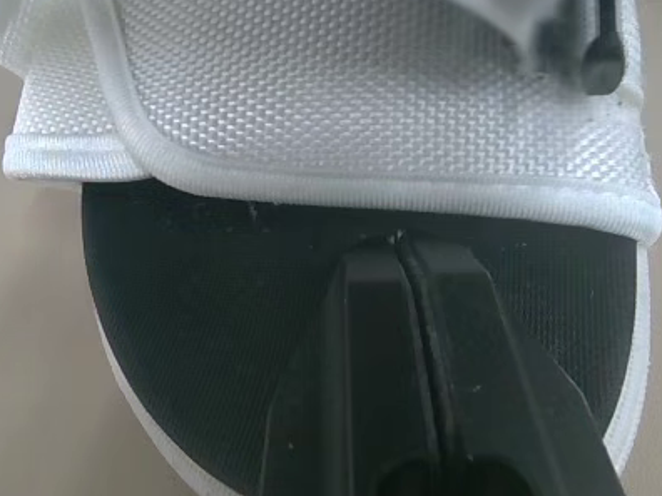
Taking depth into account, the spot at pixel (186, 24) and the spot at pixel (288, 209) are 0.032 m apart.
From where the picture was taken, the spot at pixel (186, 24) is about 0.098 m away.
In this image, the depth of the spot at pixel (236, 441) is roughly 0.093 m.
The z-distance from the camera to the spot at pixel (288, 209) is 0.101 m.
The distance separating the spot at pixel (527, 254) and the spot at pixel (274, 333) is roughly 0.038 m.
The estimated depth of the spot at pixel (326, 122) from the camera is 0.087 m.
The distance from the camera to the spot at pixel (181, 10) comes out to 0.099 m.
